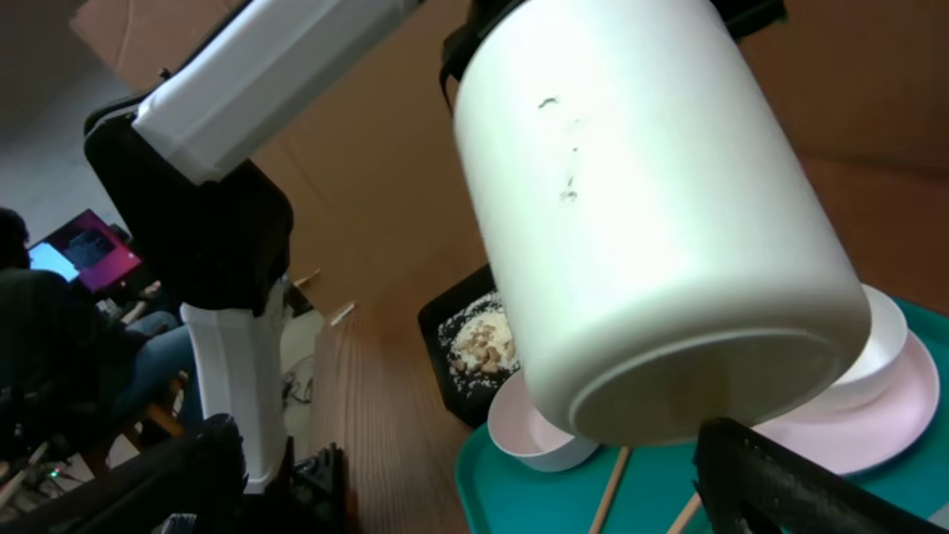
The along-axis distance from the fingertips to the pale pink plate at 848,439 works out to 19.1 cm.
The off-center distance of the bowl at 509,430 from the gripper centerline is 3.7 cm right.
The lateral move that lines the hand up with the pale pink plate at 848,439 is 27.2 cm right.
Moving straight along its axis, the tool tip reaches the level of the bowl at 509,430 after 29.9 cm.
